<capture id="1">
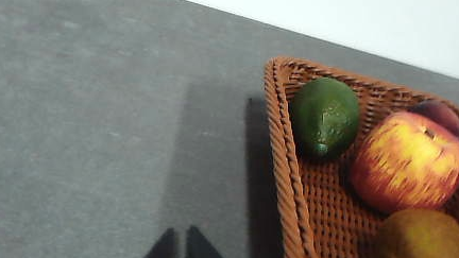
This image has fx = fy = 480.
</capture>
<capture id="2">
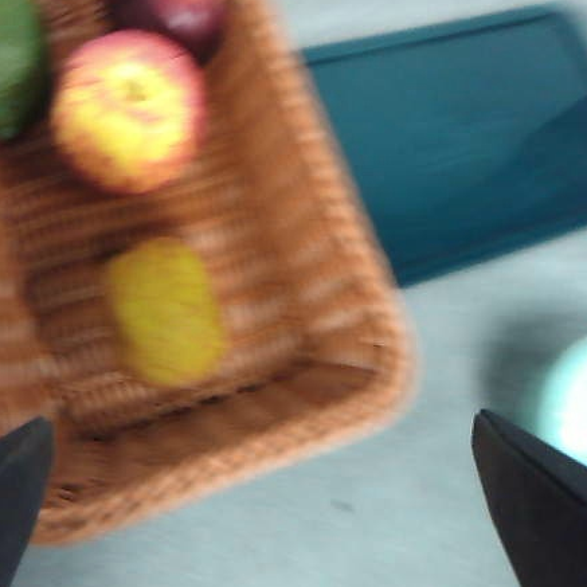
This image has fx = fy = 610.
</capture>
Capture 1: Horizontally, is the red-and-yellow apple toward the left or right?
Right

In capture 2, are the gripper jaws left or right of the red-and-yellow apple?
Right

